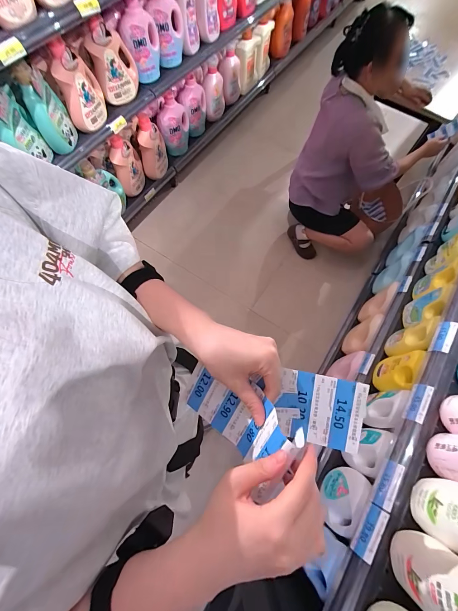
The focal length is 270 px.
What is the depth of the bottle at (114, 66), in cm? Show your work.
Opposite edges: (93, 17), (129, 103)
Physical size: about 39.2 cm
Apparent size = sqrt((129 - 93)^2 + (103 - 17)^2) = 93 px
Distance from the camera = focal length * physical size / apparent size = 270 * 39.2 / 93 = 113.8 cm
